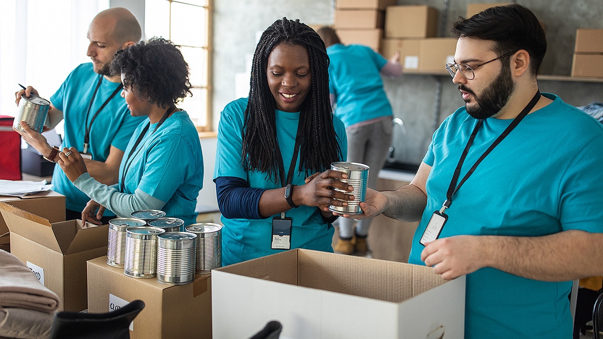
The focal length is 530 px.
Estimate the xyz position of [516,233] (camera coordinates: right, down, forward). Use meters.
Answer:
(0.50, 0.15, 1.24)

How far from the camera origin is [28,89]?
7.42 feet

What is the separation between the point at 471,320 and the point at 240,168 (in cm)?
75

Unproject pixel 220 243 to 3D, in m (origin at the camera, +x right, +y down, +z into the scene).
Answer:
(-0.21, 0.19, 1.35)

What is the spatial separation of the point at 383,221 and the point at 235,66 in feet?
9.84

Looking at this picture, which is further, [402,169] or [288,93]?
[402,169]

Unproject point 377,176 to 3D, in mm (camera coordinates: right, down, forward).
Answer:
(621, 58, 4352)

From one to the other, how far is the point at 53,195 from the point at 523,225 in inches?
70.0

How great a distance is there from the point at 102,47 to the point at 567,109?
1892mm

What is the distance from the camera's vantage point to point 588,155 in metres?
1.17

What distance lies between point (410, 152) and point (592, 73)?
1.76m

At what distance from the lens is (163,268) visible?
48.2 inches

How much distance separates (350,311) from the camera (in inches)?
36.0

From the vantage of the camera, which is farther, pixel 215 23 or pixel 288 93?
pixel 215 23

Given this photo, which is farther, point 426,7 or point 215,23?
point 215,23

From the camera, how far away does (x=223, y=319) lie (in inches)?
41.5

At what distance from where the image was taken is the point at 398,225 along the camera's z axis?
175 inches

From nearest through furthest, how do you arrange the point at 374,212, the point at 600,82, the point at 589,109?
the point at 374,212
the point at 589,109
the point at 600,82

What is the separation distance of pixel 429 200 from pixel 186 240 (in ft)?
2.17

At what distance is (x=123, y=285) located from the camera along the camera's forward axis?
128cm

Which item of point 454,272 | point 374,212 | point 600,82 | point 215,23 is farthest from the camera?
point 215,23

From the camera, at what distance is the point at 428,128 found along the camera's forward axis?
5.10 metres

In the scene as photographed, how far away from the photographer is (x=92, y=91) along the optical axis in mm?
2369
